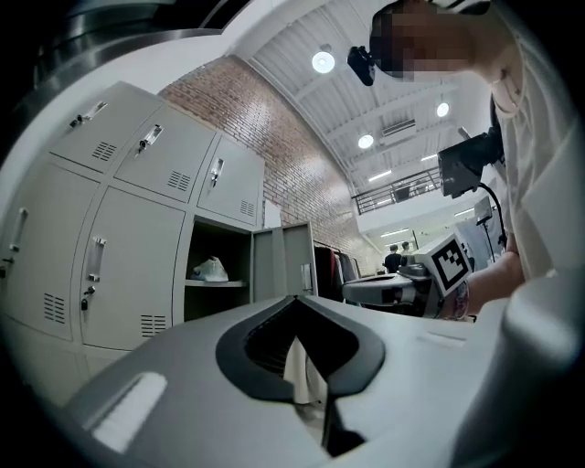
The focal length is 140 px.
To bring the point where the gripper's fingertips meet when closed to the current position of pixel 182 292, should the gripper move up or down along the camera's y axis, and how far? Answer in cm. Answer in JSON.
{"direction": "down", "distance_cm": 11.9}

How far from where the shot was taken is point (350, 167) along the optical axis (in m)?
5.29

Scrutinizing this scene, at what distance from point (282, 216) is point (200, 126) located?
42.93 inches

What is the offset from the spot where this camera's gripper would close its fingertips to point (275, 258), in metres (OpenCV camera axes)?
(-0.073, 0.045, 0.401)

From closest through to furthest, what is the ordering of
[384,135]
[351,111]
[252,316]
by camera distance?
[252,316] < [351,111] < [384,135]

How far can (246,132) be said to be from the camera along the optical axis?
132.4 cm

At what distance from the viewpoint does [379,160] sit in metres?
4.82

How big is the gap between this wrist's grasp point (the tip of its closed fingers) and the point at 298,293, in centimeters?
37.7

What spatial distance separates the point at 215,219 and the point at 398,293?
1.778 feet

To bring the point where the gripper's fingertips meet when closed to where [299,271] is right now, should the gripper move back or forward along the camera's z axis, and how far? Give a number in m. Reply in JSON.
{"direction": "forward", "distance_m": 0.364}

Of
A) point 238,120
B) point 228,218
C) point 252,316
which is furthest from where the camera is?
point 238,120

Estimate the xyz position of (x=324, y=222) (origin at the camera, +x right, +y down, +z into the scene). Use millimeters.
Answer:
(550, -165, 2322)

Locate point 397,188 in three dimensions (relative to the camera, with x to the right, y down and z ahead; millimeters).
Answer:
(3694, -1542, 4091)

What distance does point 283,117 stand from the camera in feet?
7.48

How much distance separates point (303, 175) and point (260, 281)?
2017mm

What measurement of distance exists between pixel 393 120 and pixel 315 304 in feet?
20.11

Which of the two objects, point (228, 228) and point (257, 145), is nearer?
point (228, 228)

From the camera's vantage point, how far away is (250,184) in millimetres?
646

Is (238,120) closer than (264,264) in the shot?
No

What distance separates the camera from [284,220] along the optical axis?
1476mm

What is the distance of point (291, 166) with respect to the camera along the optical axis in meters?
1.91

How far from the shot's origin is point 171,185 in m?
0.35

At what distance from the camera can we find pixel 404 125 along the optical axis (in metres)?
3.30

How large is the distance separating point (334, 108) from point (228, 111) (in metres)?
3.81

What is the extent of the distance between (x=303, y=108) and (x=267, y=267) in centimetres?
448.8

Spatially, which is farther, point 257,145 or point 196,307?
point 257,145

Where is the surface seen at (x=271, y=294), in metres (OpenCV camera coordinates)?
(-0.080, 0.231, 0.479)
